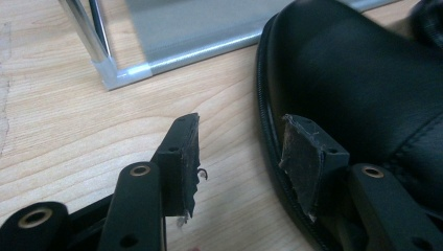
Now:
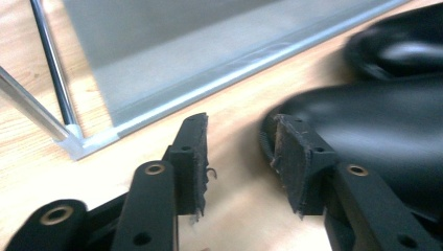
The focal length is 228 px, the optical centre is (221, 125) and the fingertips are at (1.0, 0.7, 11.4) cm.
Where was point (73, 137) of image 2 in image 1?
[110, 63]
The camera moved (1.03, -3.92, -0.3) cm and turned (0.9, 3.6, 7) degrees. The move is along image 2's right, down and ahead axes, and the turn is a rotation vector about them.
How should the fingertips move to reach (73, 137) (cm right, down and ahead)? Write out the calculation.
Same point in image 1: (110, 63)
Lens distortion: small
Without the rotation = (110, 63) rotated by (-0.9, -3.6, -7) degrees = (85, 80)
Disparity in y = 80 - 137 = -57 px
Pixels from centre = 80 - 125 = -45 px
Depth = (focal length * move down - pixels from centre * move ahead) / disparity = (228 * (-3.92) - (-45) * (-0.3)) / (-57) = (-893.76 - 13.5) / (-57) = -907.26 / (-57) = 15.9 cm
Right of the camera = (x - centre x) * depth / focal length = (73 - 221) * 15.9 / 228 = -10.3 cm
Down from the camera = (y - centre y) * depth / focal length = (137 - 125) * 15.9 / 228 = 0.8 cm
From the fingertips = (right, down, depth) - fingertips = (-10.3, 0.8, 15.9) - (1.0, 0.7, 11.4) = (-11.3, 0.1, 4.5) cm
Would closing now pinch that exact spot? no
